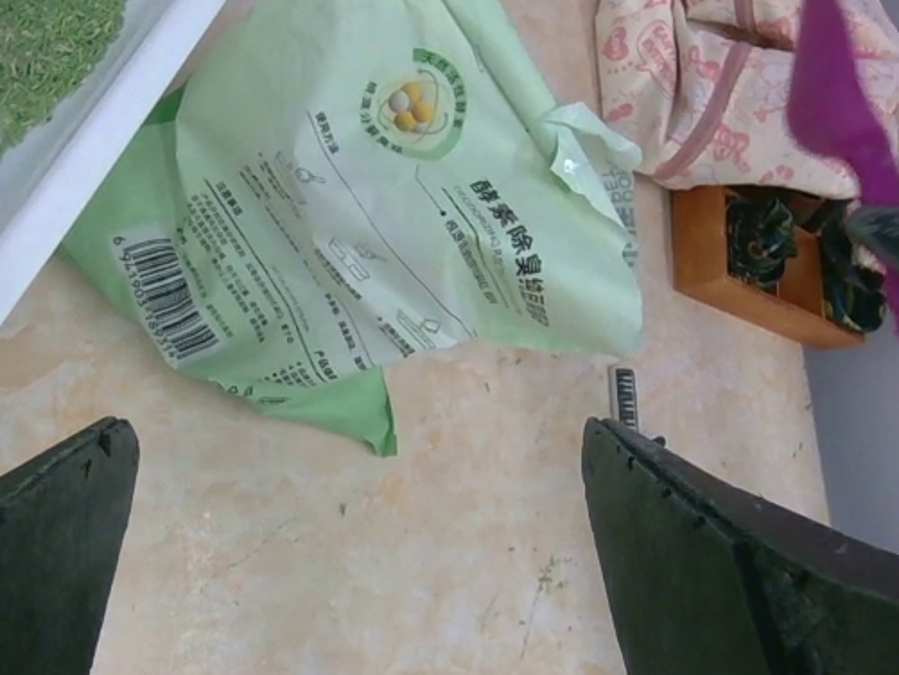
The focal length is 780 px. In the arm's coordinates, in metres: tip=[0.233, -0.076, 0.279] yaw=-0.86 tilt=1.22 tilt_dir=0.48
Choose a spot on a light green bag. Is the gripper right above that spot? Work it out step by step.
Light green bag: pixel (352, 216)
Where the gripper would land: (51, 513)
Error right in the picture: about 0.078 m
Error up in the picture: about 0.119 m
Picture right, in the arm's axes = (cos(yaw), sin(yaw)) = (cos(-0.86), sin(-0.86)) = (0.652, -0.758)
Picture up, in the arm's axes = (-sin(yaw), cos(yaw)) = (0.758, 0.652)
Move = error right * picture right + error up * picture up = 0.078 * (0.652, -0.758) + 0.119 * (0.758, 0.652) = (0.141, 0.018) m
New position = tip + move = (0.233, -0.076) + (0.141, 0.018) = (0.374, -0.058) m
Length of the move = sqrt(0.141^2 + 0.018^2) = 0.142 m
Lined up (within 0.02 m)? 0.142 >= 0.02, so no
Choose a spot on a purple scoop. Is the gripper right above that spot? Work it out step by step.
Purple scoop: pixel (833, 122)
Where the gripper would land: (51, 513)
Error right in the picture: about 0.359 m
Error up in the picture: about 0.222 m
Picture right, in the arm's axes = (cos(yaw), sin(yaw)) = (cos(-0.86), sin(-0.86)) = (0.652, -0.758)
Picture up, in the arm's axes = (-sin(yaw), cos(yaw)) = (0.758, 0.652)
Move = error right * picture right + error up * picture up = 0.359 * (0.652, -0.758) + 0.222 * (0.758, 0.652) = (0.402, -0.127) m
New position = tip + move = (0.233, -0.076) + (0.402, -0.127) = (0.635, -0.203) m
Length of the move = sqrt(0.402^2 + (-0.127)^2) = 0.422 m
Lined up (within 0.02 m)? 0.422 >= 0.02, so no
